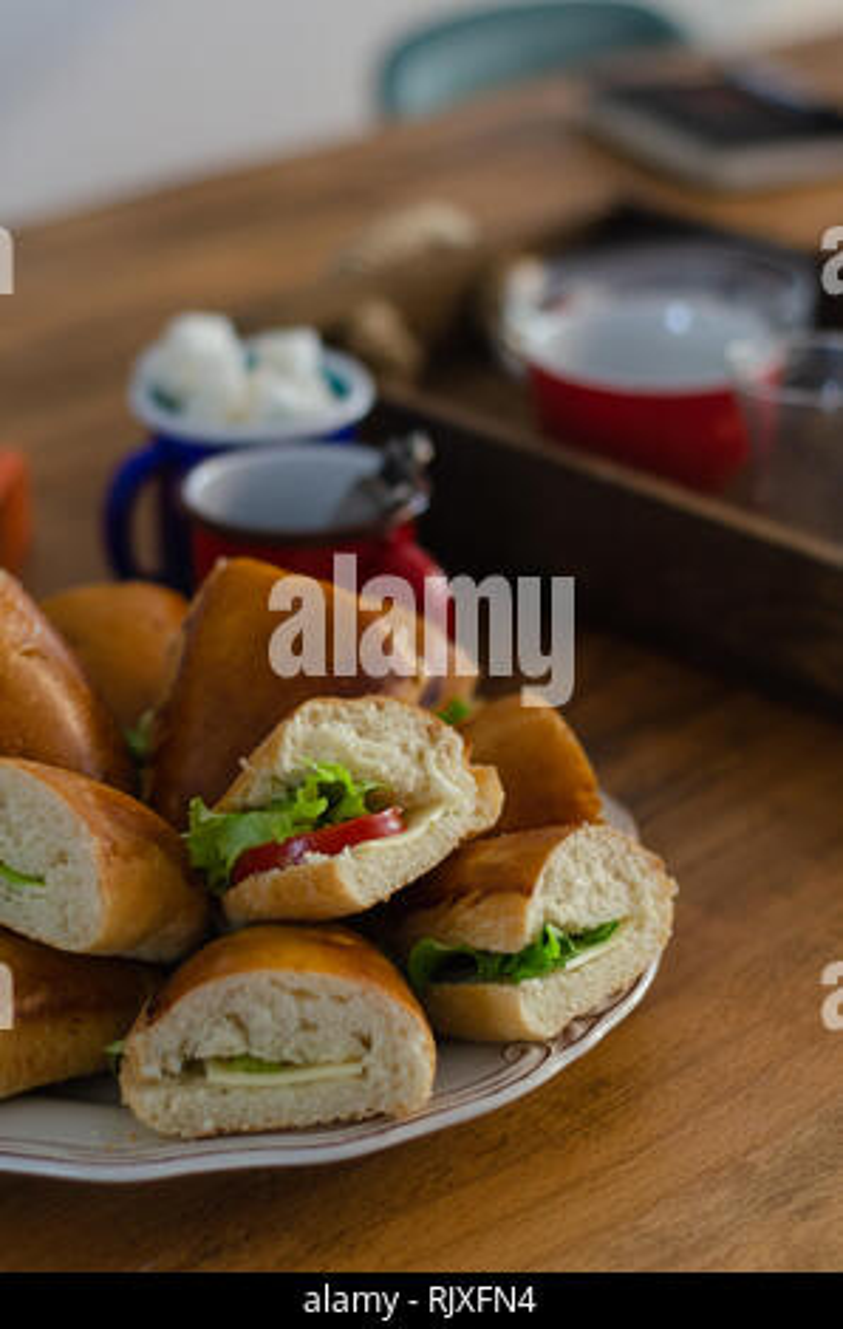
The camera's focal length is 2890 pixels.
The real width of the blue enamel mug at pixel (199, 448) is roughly 0.082 m.
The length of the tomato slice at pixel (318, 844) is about 0.045 m.
